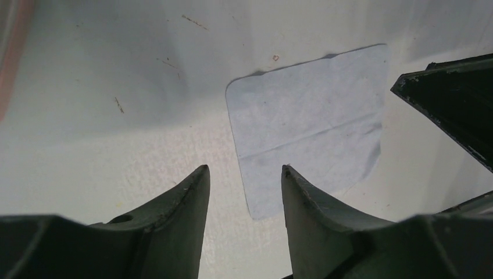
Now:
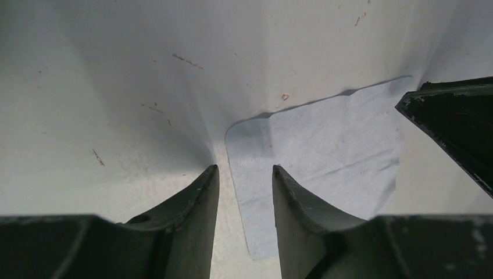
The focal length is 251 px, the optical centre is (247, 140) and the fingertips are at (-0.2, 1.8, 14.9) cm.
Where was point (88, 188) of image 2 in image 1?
[109, 134]
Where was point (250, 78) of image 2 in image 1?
[245, 40]
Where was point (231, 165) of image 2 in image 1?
[231, 119]
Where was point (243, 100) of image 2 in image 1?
[240, 59]
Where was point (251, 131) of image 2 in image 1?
[248, 88]
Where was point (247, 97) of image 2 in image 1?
[243, 56]
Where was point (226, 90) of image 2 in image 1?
[225, 49]
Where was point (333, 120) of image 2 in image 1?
[319, 81]
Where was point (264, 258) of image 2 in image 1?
[262, 218]
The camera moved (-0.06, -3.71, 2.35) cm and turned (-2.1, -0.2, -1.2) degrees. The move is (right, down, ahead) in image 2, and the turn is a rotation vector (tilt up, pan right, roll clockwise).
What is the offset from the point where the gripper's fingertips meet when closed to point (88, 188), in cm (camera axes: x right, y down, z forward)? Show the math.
In image 1: (109, 134)
Lens distortion: small
Corrected for the turn = (109, 134) rotated by (2.1, 0.2, 1.2) degrees = (110, 122)
Parallax in y = 122 - 188 = -66 px
Pixels from centre = 122 - 140 = -18 px
Depth = (focal length × move down - pixels from centre × move ahead) / parallax = (251 × (-3.71) - (-18) × 2.35) / (-66) = (-931.21 - (-42.3)) / (-66) = -888.91 / (-66) = 13.5 cm
Right of the camera = (x - centre x) × depth / focal length = (88 - 247) × 13.5 / 251 = -8.6 cm
Down from the camera = (y - centre y) × depth / focal length = (188 - 140) × 13.5 / 251 = 2.6 cm
From the fingertips = (right, down, depth) - fingertips = (-8.6, 2.6, 13.5) - (-0.2, 1.8, 14.9) = (-8.4, 0.8, -1.4) cm
Between the fingers? no
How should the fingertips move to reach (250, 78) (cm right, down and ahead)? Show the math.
In image 1: (245, 40)
Lens distortion: small
Corrected for the turn = (245, 40) rotated by (2.1, 0.2, 1.2) degrees = (248, 29)
Parallax in y = 29 - 78 = -49 px
Pixels from centre = 29 - 140 = -111 px
Depth = (focal length × move down - pixels from centre × move ahead) / parallax = (251 × (-3.71) - (-111) × 2.35) / (-49) = (-931.21 - (-260.85)) / (-49) = -670.36 / (-49) = 13.7 cm
Right of the camera = (x - centre x) × depth / focal length = (250 - 247) × 13.7 / 251 = 0.2 cm
Down from the camera = (y - centre y) × depth / focal length = (78 - 140) × 13.7 / 251 = -3.4 cm
From the fingertips = (right, down, depth) - fingertips = (0.2, -3.4, 13.7) - (-0.2, 1.8, 14.9) = (0.4, -5.2, -1.2) cm
Between the fingers? no
